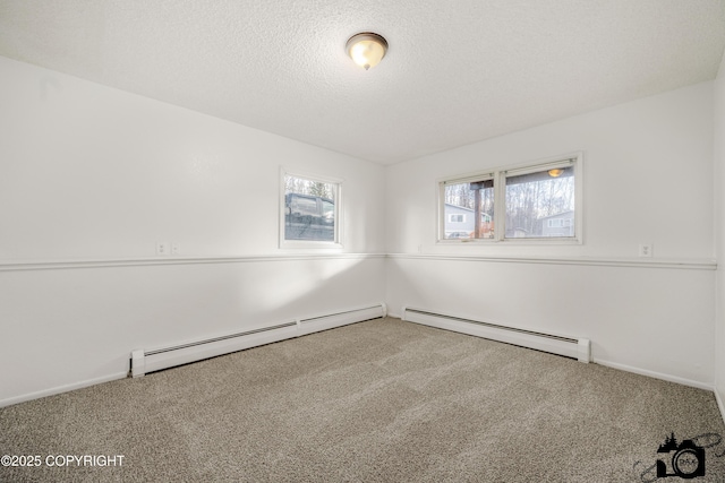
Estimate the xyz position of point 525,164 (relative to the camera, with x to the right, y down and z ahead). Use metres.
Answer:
(1.80, -0.86, 3.36)

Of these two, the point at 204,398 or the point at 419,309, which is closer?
the point at 204,398

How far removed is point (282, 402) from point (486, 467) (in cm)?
130

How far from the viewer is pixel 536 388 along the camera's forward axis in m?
2.29

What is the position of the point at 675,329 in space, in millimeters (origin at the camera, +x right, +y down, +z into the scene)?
(2522, 711, 2439)

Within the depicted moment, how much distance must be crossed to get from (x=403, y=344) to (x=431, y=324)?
0.89 metres

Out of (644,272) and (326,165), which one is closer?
(644,272)

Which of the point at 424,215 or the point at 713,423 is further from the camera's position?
the point at 424,215

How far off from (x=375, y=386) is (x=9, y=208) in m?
2.88

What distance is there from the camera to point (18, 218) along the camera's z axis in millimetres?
2127

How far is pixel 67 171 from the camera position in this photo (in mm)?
2299

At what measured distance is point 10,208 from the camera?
6.88 ft

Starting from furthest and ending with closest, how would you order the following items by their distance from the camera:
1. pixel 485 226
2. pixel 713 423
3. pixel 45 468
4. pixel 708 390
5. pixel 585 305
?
pixel 485 226 → pixel 585 305 → pixel 708 390 → pixel 713 423 → pixel 45 468

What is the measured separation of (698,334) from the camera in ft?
7.73

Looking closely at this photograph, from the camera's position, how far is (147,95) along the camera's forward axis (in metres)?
2.63

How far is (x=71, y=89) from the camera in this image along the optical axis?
2318 millimetres

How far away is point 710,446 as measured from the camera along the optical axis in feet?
5.33

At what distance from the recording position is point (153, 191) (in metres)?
2.68

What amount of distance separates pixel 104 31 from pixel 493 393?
11.5ft

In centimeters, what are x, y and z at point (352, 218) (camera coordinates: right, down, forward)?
(-14, -33, 441)

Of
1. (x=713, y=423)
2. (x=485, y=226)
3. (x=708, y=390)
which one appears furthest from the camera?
(x=485, y=226)

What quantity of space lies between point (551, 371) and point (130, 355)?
354 centimetres

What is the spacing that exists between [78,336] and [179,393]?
0.91 metres
